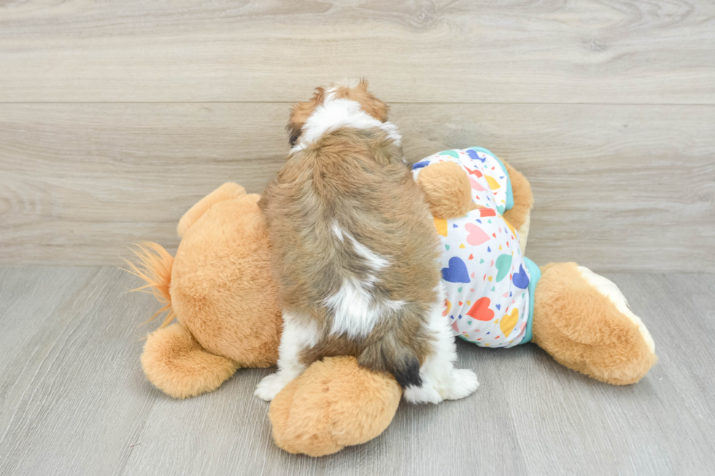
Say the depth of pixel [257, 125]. In this image, the depth of pixel [257, 125] is roughly 24.6 in.
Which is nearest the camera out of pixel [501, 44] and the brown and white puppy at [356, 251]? In the depth comparison of pixel [501, 44] and the brown and white puppy at [356, 251], the closer one is the brown and white puppy at [356, 251].
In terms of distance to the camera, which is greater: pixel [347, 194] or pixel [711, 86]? Between pixel [347, 194] and pixel [711, 86], the one lying at greater depth is pixel [711, 86].
